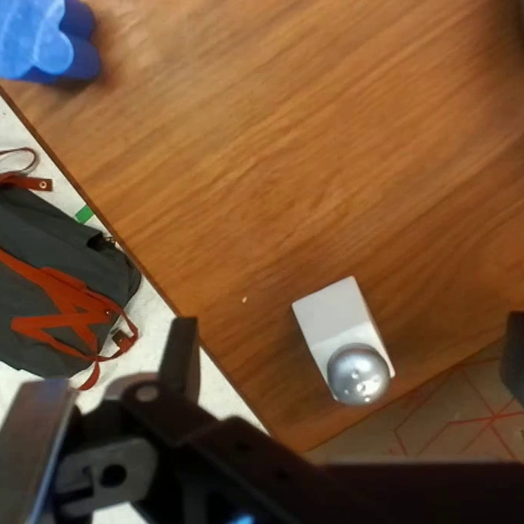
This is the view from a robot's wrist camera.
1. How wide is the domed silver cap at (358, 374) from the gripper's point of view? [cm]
2.7 centimeters
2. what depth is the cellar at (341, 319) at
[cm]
26.9 centimeters
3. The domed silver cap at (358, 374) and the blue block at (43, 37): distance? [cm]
19.0 centimeters
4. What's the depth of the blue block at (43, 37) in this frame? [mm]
226 millimeters
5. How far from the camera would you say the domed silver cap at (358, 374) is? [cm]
23.9 centimeters
